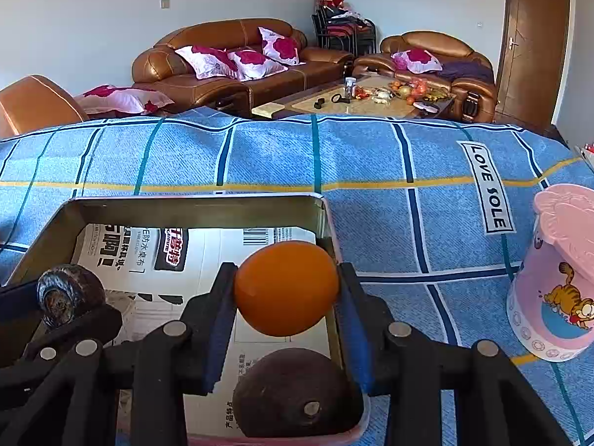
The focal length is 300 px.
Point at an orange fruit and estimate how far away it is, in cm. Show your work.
Pixel: (287, 285)
Endpoints: (237, 308), (336, 268)
Apparent span = sqrt((336 - 237)^2 + (308 - 268)^2) = 107 px
Physical span: about 3.9 cm
Distance = focal length * physical span / apparent span = 300 * 3.9 / 107 = 10.9 cm
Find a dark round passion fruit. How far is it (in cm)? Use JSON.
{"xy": [295, 392], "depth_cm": 9.2}
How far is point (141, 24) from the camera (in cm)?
205.2
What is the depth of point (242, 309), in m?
0.105
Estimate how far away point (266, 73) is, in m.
2.313
